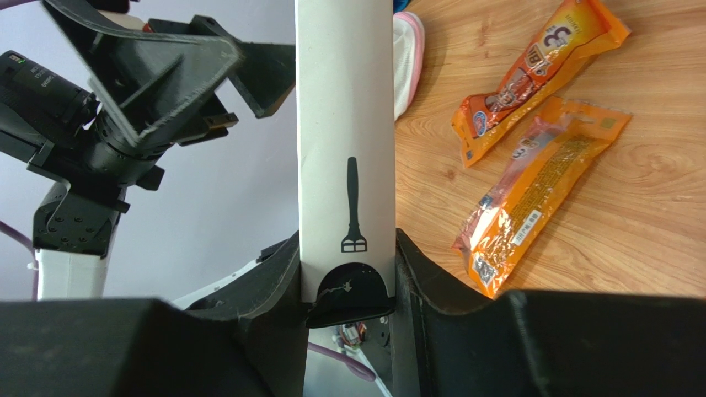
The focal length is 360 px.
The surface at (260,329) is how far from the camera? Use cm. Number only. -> 6.8
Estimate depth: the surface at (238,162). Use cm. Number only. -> 72.4
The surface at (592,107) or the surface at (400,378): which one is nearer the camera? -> surface at (400,378)
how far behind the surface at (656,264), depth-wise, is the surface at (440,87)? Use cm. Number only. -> 23.7
